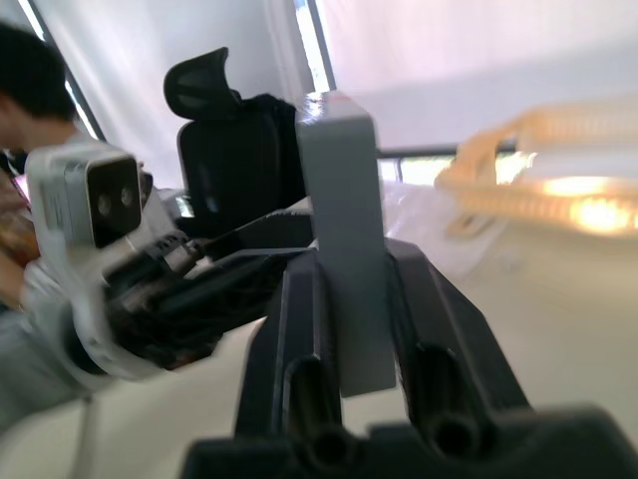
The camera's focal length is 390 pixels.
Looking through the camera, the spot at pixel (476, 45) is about 74.1 cm away.
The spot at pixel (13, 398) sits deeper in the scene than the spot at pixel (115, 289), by 4.2 cm.
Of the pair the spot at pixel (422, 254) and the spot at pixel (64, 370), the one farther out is the spot at pixel (64, 370).
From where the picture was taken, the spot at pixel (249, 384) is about 6.4 cm away.
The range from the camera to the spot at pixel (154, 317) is 16.7 cm.
